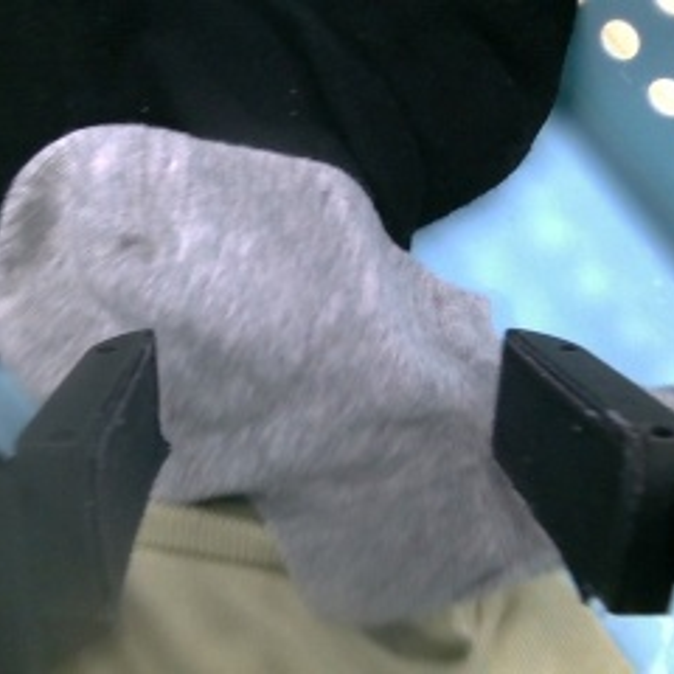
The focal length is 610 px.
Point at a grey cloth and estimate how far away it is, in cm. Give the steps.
Position in the image: (206, 242)
Edges: (39, 155), (529, 576)
Apparent span = sqrt((529 - 39)^2 + (576 - 155)^2) = 646 px
Physical span ≈ 11.2 cm
Distance = focal length * physical span / apparent span = 610 * 11.2 / 646 = 10.6 cm
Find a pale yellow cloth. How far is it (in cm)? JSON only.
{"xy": [220, 616], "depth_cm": 12.8}
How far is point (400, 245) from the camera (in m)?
0.12
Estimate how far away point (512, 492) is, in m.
0.09
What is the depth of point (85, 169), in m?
0.12
